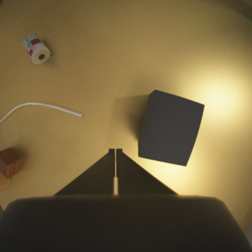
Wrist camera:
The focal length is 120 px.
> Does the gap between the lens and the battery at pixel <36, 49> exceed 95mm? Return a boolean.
true
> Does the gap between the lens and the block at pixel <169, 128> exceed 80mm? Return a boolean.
true
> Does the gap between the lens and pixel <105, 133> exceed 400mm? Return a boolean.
false
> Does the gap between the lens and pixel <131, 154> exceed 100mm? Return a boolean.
true
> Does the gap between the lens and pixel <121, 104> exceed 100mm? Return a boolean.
true
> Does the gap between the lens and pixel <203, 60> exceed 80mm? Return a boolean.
true
